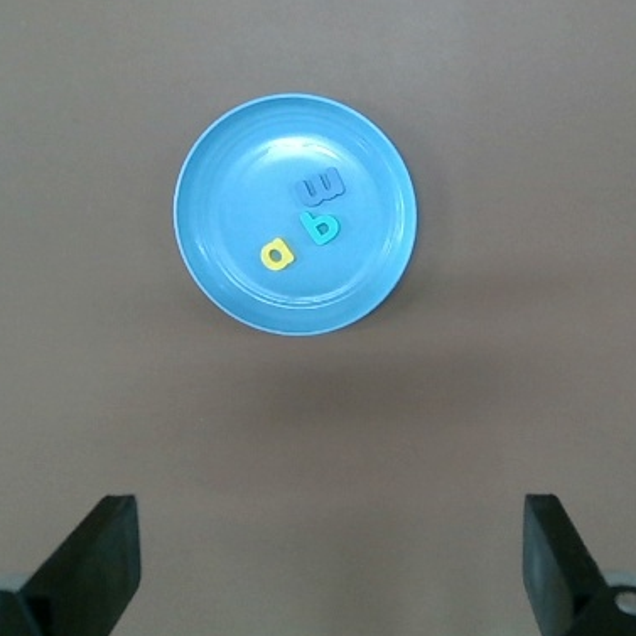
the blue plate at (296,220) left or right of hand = Left.
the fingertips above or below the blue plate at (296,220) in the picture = Below.
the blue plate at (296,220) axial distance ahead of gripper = 39.2 centimetres.
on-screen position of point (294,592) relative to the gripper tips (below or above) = Below.
